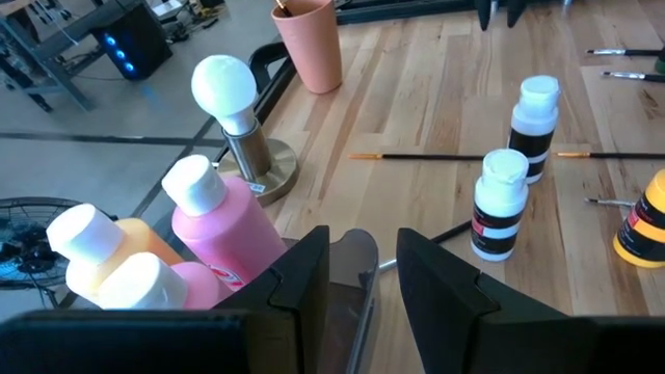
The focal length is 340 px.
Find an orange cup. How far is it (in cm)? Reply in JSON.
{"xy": [308, 29], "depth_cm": 43.1}
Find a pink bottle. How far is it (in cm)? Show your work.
Position in the image: (222, 224)
Edge pixels: (188, 246), (249, 190)
Apparent size = sqrt((249 - 188)^2 + (246 - 190)^2) = 83 px
Physical size: about 4.5 cm
Distance = focal length * physical size / apparent size = 340 * 4.5 / 83 = 18.4 cm
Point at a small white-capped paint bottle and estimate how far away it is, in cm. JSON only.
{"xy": [502, 188], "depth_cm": 21.6}
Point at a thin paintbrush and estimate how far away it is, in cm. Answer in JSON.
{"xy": [356, 156], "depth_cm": 40.0}
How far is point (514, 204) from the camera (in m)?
0.222
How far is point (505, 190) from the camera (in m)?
0.215
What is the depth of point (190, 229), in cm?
18.3
